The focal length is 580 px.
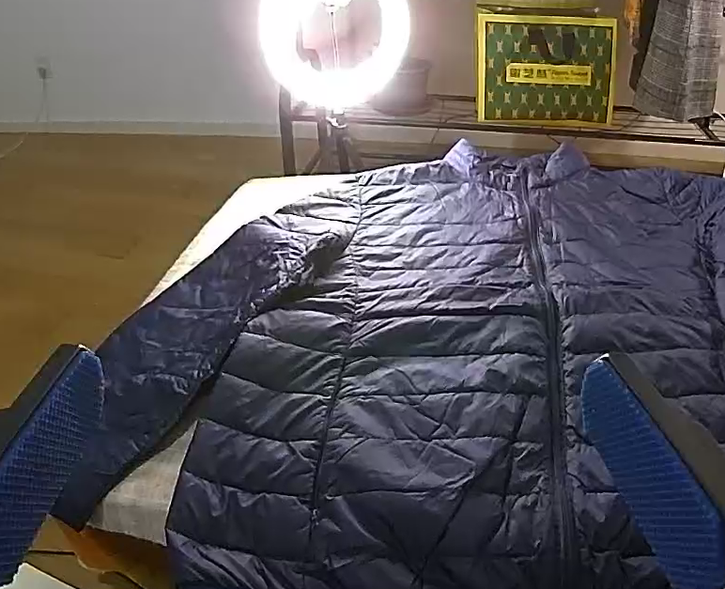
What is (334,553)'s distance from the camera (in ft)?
1.117

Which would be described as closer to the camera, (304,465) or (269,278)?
(304,465)

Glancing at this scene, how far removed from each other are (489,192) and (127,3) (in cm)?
158.6

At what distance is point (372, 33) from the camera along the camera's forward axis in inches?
36.30

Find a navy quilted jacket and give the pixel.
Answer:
(485, 339)

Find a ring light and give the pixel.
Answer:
(335, 29)

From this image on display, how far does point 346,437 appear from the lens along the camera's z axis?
0.432 meters

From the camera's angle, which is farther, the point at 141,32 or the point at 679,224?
the point at 141,32

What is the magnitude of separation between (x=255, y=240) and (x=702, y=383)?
0.492 meters

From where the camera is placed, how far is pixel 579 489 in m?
0.360

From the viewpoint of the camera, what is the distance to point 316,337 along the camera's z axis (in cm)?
52.8

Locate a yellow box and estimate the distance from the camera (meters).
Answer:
(547, 71), 1.164 meters

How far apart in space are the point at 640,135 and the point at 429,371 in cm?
103.0

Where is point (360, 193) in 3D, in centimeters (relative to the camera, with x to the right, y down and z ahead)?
(-0.3, -13.8, 78.1)

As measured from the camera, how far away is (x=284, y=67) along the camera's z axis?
2.843ft

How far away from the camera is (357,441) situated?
42.8 centimetres

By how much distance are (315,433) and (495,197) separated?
44.6 centimetres

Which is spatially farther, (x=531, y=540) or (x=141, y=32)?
(x=141, y=32)

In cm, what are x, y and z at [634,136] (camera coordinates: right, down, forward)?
(64.9, -35.1, 122.4)

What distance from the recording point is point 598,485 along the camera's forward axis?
36.1 centimetres
